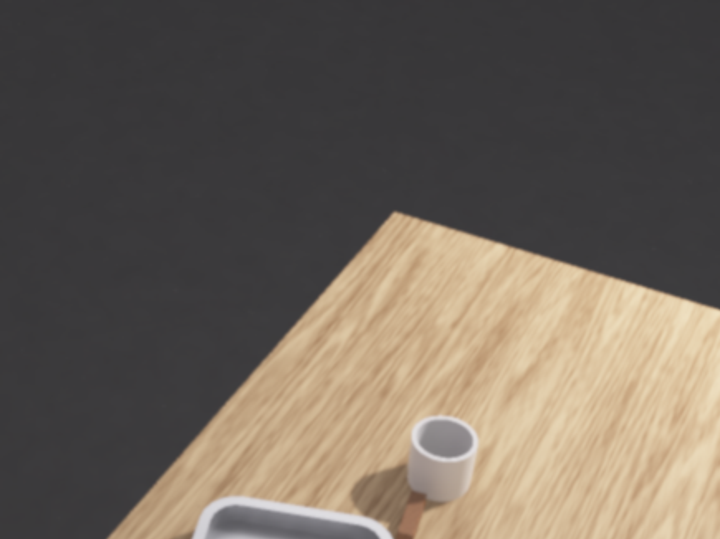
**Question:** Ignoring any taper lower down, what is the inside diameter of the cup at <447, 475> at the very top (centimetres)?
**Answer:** about 5 cm

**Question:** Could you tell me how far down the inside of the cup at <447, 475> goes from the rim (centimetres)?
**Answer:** about 5 cm

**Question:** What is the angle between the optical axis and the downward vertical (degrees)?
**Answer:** about 55°

